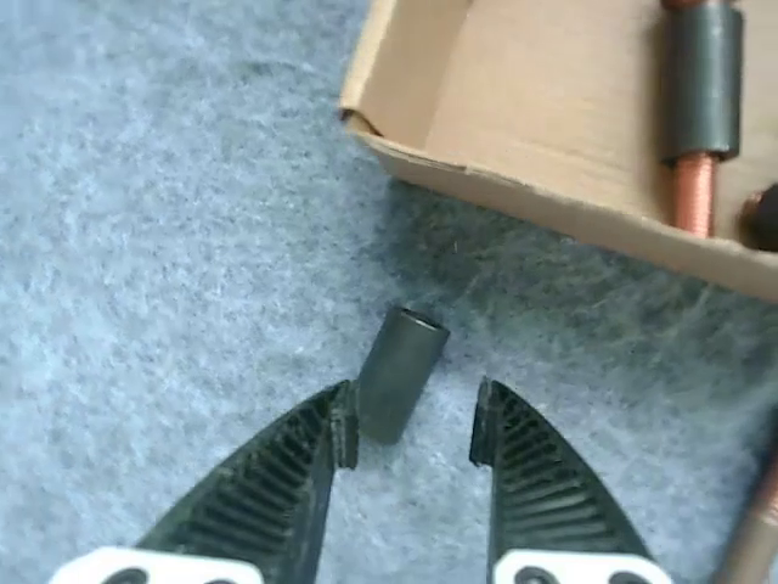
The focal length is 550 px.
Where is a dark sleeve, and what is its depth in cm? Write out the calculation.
Location: (400, 372)
Edges: (367, 436), (422, 315)
Span in pixels = sqrt((422 - 367)**2 + (436 - 315)**2) = 133 px
Actual span ~ 3.6 cm
Depth = focal length * actual span / span in pixels = 550 * 3.6 / 133 = 14.9 cm
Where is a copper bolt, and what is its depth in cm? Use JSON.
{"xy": [750, 528], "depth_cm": 13.3}
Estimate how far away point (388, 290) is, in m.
0.161
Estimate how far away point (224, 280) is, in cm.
17.2
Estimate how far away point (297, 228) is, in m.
0.168
